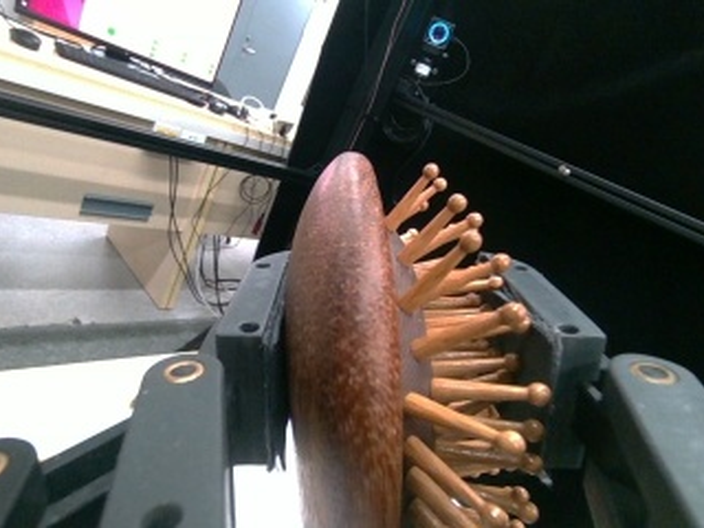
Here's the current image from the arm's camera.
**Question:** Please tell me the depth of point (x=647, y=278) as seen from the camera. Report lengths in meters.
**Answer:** Looks like 1.039 m.

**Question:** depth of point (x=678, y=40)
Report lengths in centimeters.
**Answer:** Depth: 102.8 cm.

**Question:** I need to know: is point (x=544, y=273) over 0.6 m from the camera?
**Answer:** yes

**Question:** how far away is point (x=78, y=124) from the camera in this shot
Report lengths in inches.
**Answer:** Approximately 37.1 in.

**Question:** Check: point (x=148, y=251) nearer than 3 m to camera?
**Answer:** yes

